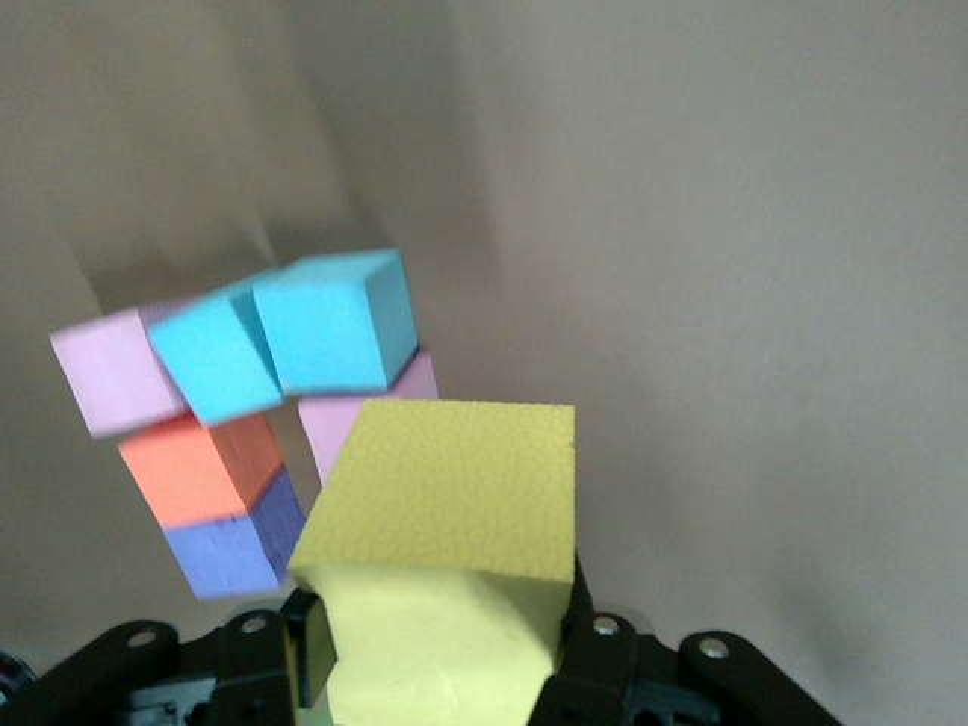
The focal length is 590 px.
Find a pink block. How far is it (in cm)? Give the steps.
Location: (123, 386)
Edges: (117, 314), (151, 422)
Span in pixels = √((151 − 117)² + (422 − 314)²) = 113 px
True span ≈ 6.3 cm
Depth = focal length × true span ÷ span in pixels = 590 × 6.3 ÷ 113 = 32.9 cm
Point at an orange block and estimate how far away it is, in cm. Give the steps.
Location: (200, 475)
Edges: (193, 416), (214, 519)
Span in pixels = √((214 − 193)² + (519 − 416)²) = 105 px
True span ≈ 6.6 cm
Depth = focal length × true span ÷ span in pixels = 590 × 6.6 ÷ 105 = 37.1 cm
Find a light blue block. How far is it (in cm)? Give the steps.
Location: (338, 316)
Edges: (268, 340), (410, 311)
Span in pixels = √((410 − 268)² + (340 − 311)²) = 145 px
True span ≈ 7.8 cm
Depth = focal length × true span ÷ span in pixels = 590 × 7.8 ÷ 145 = 31.7 cm
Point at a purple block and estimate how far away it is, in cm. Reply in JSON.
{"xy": [236, 555], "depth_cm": 37.5}
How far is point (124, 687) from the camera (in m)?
0.094
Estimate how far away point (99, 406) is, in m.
0.333
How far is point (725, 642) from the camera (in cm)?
10.6
